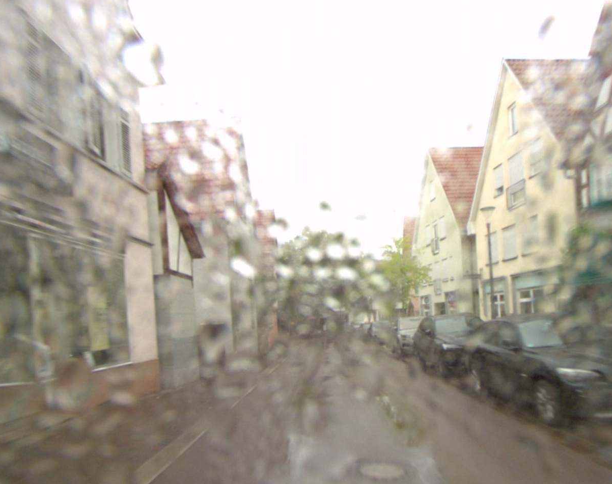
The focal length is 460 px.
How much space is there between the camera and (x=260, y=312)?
84.2 ft

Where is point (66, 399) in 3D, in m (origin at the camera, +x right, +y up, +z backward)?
(-3.73, -2.46, -7.08)

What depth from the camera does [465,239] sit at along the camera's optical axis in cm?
2737

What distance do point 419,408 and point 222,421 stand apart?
11.2 ft

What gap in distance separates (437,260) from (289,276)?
2267cm

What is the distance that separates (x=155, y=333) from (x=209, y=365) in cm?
470

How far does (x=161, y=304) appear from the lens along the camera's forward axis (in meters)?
11.3

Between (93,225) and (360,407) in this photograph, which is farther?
(93,225)

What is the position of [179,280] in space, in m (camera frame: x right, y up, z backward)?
(-3.28, -1.06, -12.30)

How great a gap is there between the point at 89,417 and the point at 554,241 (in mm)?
15959

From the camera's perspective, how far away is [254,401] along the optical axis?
383 inches

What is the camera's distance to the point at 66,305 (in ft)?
28.3

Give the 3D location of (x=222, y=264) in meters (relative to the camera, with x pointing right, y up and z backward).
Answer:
(-3.24, -0.96, -18.46)

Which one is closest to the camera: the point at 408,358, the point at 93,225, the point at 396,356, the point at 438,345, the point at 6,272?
the point at 93,225

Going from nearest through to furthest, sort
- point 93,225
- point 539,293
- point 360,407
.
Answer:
point 360,407
point 93,225
point 539,293

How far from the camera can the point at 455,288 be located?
27.7m

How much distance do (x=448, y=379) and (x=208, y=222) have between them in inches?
433

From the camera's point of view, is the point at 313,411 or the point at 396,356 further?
the point at 396,356

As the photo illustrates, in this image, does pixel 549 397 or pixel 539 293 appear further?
pixel 539 293

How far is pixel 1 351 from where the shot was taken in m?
7.32

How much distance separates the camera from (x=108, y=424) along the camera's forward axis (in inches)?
316

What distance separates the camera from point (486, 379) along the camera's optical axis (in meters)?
7.85

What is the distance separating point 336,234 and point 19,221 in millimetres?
52587
